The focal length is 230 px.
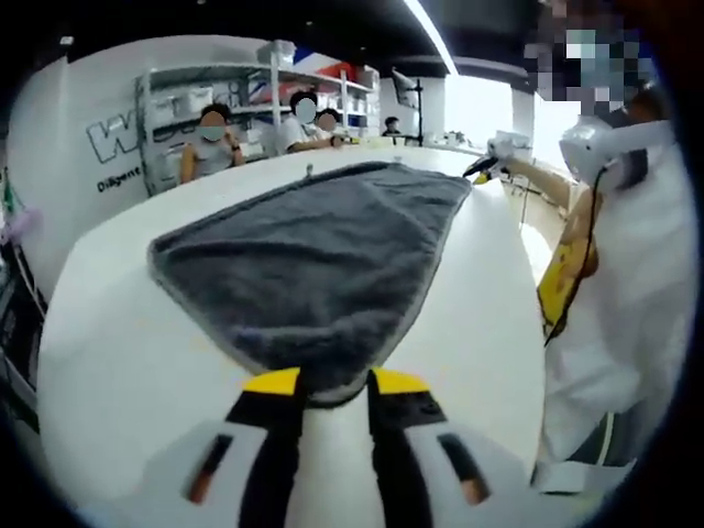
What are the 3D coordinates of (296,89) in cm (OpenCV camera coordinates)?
(-84.5, -303.0, 312.1)

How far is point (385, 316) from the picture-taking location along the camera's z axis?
160mm

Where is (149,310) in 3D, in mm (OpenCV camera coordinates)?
(-188, 44, 160)

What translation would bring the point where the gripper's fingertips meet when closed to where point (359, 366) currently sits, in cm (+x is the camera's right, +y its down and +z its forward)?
(1.1, 0.9, 0.2)

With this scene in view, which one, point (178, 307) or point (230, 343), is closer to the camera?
point (230, 343)

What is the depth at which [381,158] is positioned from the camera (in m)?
0.924

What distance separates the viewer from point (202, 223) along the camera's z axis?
0.302 m

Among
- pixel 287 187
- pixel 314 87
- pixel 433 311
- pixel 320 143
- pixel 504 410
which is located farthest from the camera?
pixel 314 87

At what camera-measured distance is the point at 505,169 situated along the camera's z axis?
528 millimetres

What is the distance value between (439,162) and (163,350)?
1111 millimetres

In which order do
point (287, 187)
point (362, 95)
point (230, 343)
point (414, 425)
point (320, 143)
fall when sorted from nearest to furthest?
1. point (414, 425)
2. point (230, 343)
3. point (287, 187)
4. point (320, 143)
5. point (362, 95)

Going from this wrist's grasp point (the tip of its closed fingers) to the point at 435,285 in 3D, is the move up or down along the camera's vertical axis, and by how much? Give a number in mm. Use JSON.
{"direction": "up", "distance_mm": 32}

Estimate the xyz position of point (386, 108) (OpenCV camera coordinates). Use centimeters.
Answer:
(104.4, -393.2, 482.3)

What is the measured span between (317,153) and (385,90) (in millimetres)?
5325

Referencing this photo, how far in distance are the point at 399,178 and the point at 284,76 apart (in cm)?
358.1

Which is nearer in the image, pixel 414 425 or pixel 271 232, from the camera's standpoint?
pixel 414 425

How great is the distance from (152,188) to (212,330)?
2.631 meters

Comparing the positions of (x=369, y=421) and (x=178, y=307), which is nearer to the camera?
(x=369, y=421)

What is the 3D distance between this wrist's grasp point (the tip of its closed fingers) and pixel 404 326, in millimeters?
53

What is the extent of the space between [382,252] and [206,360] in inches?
7.22

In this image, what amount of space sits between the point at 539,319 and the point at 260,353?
0.223m

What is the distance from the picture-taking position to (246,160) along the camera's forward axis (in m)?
2.148

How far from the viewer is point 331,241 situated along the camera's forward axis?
0.250 m

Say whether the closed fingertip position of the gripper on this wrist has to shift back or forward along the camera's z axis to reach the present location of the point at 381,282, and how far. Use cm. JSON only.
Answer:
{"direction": "forward", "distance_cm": 6.7}

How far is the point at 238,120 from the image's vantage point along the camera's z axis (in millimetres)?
2589

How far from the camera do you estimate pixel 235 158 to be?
1.581m

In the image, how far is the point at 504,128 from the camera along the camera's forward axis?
397.3 centimetres
